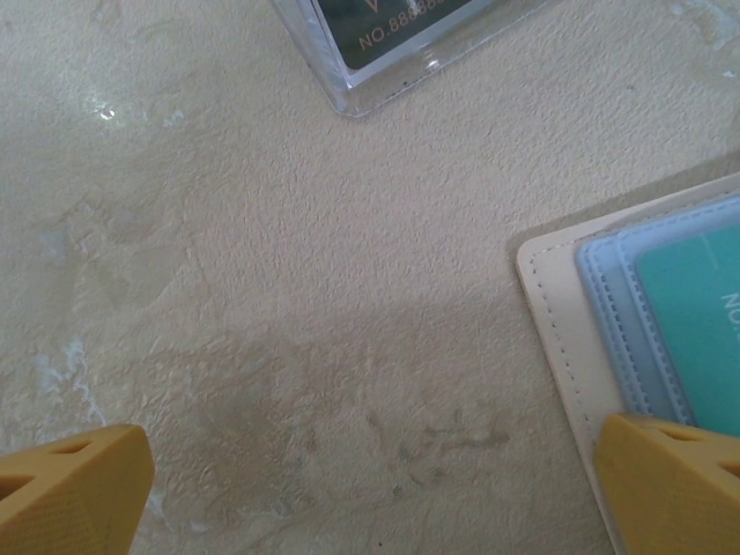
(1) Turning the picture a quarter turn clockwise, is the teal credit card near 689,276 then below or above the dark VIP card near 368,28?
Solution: below
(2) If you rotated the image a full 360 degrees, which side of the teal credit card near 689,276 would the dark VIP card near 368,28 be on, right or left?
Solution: left
